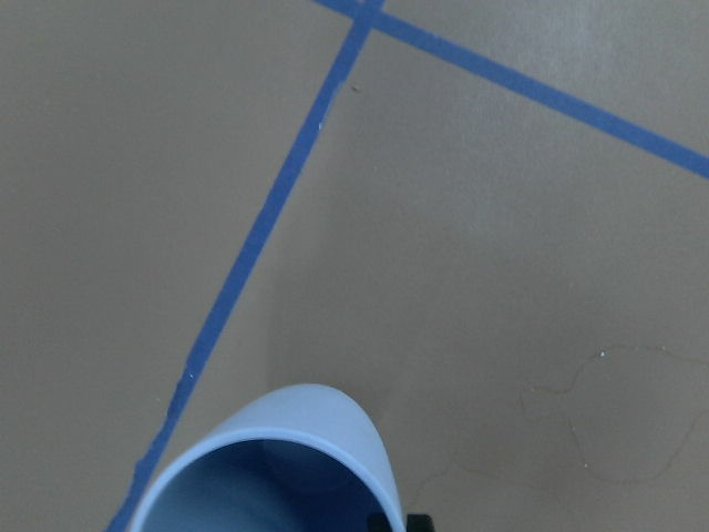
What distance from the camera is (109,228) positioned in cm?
26.6

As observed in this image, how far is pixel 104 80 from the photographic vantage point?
0.27m

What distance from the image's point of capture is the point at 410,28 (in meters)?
0.27

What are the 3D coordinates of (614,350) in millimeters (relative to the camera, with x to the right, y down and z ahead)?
(129, 43, 254)

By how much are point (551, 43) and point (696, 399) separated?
193mm

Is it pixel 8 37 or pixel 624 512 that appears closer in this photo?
pixel 624 512

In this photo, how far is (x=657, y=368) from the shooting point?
0.25 m

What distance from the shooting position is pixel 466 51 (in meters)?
0.26

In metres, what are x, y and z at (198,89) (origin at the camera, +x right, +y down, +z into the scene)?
(-0.082, -0.092, 0.268)

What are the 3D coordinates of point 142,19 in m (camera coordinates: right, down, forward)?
(-0.113, -0.130, 0.270)

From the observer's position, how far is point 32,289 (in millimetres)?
265

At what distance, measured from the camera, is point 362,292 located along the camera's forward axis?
260mm

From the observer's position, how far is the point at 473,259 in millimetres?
259

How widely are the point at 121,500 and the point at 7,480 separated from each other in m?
0.06

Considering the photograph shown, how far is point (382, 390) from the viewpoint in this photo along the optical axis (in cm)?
25.7

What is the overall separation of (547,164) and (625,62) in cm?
6.6

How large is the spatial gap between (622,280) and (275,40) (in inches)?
8.51

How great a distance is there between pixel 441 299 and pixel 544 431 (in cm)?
8.3

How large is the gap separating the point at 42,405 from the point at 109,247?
0.09 metres
